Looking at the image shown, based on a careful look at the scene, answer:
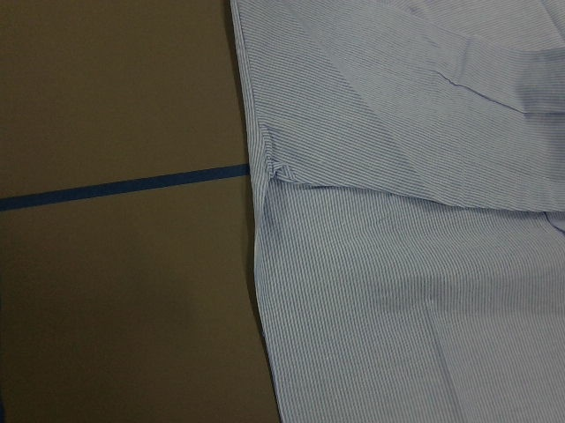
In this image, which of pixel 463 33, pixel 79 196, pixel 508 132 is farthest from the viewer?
pixel 463 33

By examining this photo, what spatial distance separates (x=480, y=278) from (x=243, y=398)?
0.206 m

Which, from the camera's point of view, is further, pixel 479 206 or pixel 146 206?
pixel 479 206

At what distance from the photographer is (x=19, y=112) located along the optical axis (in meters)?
0.327

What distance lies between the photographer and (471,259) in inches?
13.07

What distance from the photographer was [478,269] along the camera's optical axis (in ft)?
1.083

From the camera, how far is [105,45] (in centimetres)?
35.4

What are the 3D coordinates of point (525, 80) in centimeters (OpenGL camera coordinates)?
(23.3, 12.8, -39.2)

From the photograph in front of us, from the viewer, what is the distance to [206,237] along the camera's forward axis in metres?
0.319

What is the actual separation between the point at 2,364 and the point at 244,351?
0.533 feet

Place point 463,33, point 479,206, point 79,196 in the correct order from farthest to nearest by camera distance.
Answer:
1. point 463,33
2. point 479,206
3. point 79,196

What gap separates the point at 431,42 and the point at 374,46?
57 millimetres

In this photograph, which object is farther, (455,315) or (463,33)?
(463,33)

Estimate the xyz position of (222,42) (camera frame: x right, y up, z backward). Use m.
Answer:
(-0.054, 0.155, -0.370)

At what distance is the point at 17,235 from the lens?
299 millimetres

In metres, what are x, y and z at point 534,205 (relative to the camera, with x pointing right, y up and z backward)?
(0.215, 0.007, -0.351)

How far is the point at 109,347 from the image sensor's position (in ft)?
0.944

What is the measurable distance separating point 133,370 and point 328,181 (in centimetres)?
20.2

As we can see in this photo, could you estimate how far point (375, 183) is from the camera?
34.2 centimetres

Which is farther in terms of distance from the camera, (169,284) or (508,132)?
(508,132)

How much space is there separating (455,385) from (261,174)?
0.713 feet

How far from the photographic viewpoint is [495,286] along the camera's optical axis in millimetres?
327

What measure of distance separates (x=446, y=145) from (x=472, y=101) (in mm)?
57
